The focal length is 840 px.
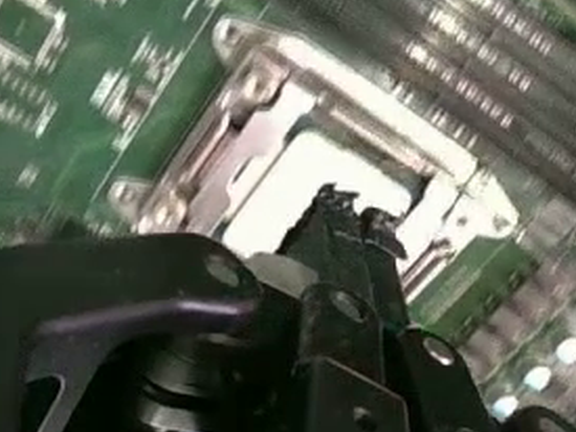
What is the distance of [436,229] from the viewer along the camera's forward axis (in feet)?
0.786

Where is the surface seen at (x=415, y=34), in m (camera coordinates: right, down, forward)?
(0.032, -0.046, 0.216)

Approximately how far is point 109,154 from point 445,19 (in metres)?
0.097

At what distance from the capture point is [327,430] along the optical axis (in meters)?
0.085

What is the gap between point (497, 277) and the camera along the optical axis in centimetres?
25.2

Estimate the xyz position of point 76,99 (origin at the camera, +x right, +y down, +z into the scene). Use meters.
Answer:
(-0.057, -0.031, 0.228)

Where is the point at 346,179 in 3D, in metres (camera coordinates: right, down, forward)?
(0.016, -0.010, 0.230)

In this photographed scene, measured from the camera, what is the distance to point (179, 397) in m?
0.108

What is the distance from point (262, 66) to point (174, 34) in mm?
24

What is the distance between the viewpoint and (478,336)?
0.257 meters

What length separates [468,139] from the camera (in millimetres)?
231

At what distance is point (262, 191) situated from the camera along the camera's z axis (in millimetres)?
232

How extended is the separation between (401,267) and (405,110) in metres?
0.048

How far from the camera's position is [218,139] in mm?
227

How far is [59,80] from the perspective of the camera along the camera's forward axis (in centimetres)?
22.6

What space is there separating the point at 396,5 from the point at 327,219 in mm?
85

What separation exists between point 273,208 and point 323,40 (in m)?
0.047

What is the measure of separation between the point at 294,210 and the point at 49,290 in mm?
147
